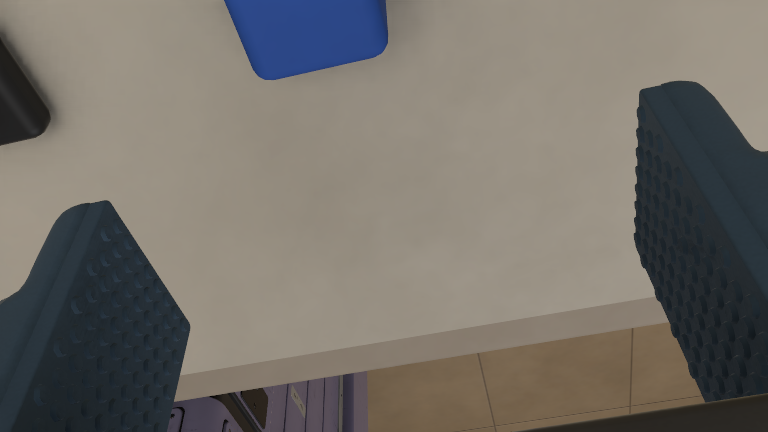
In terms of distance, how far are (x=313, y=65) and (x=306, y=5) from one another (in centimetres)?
2.7

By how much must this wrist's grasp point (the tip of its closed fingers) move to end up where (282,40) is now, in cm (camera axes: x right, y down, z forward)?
(-4.1, -7.2, 14.3)

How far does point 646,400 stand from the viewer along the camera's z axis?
2.228 meters

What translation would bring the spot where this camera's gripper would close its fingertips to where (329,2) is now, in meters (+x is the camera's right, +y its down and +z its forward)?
(-0.021, -0.084, 0.133)

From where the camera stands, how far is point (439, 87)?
362 mm

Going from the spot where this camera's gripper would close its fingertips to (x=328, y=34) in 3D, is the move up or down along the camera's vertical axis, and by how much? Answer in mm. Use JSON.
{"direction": "up", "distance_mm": 74}

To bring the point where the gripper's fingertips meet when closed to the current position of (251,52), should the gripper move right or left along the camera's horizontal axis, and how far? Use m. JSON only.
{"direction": "left", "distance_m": 0.054}

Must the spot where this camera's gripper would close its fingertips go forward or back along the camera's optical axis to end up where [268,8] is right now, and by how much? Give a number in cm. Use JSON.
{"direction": "forward", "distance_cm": 13.4}

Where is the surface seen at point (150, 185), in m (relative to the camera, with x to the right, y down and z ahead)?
(-0.138, -0.018, 0.401)

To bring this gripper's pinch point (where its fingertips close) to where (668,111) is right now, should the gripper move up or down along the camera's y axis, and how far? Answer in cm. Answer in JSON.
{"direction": "up", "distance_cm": 1.8}

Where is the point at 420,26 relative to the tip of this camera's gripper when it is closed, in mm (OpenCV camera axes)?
(18, -95, 206)

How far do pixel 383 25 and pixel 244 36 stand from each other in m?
0.056

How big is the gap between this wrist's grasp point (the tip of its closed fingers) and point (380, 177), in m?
0.272

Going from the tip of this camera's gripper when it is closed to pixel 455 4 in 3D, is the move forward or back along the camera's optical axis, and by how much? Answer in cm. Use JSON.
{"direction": "forward", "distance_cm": 19.9}

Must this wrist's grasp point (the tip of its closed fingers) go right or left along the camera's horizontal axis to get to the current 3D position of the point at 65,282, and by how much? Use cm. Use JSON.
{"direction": "left", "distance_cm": 5.1}

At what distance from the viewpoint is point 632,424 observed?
63 millimetres

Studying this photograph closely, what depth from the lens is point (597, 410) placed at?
2260 millimetres

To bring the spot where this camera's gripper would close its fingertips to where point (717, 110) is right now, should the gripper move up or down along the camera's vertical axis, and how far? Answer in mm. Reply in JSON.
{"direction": "up", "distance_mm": 17}

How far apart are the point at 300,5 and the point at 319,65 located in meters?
0.028

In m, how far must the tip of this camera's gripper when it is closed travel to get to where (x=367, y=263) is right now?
0.322
